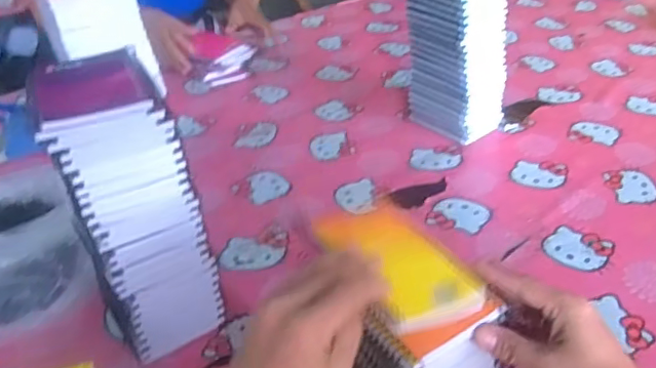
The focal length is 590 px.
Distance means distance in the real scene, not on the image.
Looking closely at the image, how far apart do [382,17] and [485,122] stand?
26.30 inches

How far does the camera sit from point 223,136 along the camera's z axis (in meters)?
1.05

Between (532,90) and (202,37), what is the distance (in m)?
0.68

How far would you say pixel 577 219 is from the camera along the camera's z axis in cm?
76.9

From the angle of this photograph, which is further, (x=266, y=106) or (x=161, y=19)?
(x=161, y=19)

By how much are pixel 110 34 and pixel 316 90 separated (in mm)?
378

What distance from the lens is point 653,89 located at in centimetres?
106.4

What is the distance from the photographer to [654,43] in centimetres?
123.1

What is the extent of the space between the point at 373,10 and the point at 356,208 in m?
0.89

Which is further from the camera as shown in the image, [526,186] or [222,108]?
[222,108]

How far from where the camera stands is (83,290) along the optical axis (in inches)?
28.39

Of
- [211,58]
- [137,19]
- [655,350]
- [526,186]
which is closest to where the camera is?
[655,350]

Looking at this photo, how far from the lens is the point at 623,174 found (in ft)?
2.75

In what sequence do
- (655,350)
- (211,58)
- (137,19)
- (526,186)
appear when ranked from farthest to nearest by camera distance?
(211,58) > (137,19) > (526,186) > (655,350)

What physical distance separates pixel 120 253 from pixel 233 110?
23.24 inches

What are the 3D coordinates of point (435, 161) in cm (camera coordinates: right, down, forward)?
(16.8, -3.5, 91.2)

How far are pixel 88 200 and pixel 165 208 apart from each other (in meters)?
0.07

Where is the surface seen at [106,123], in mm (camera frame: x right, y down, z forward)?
(-176, -50, 505)

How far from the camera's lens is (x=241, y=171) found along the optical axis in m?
0.95

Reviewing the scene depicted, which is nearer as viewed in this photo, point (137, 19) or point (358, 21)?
point (137, 19)

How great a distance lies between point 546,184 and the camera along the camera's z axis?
84.0 cm

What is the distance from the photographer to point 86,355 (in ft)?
2.25

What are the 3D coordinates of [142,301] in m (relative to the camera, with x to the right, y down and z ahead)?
(-0.178, 0.114, 0.614)
